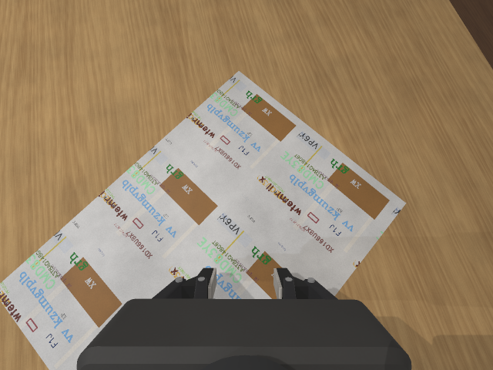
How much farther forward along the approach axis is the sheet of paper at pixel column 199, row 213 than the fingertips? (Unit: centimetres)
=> 3.0 cm
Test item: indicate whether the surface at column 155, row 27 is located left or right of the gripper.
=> Left
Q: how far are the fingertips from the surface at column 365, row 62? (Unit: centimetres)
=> 25.0 cm
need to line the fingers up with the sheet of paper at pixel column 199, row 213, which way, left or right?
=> Left
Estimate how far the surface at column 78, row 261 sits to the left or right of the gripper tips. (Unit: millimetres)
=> 143 mm left
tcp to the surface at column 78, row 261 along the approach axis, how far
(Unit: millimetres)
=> 18 mm
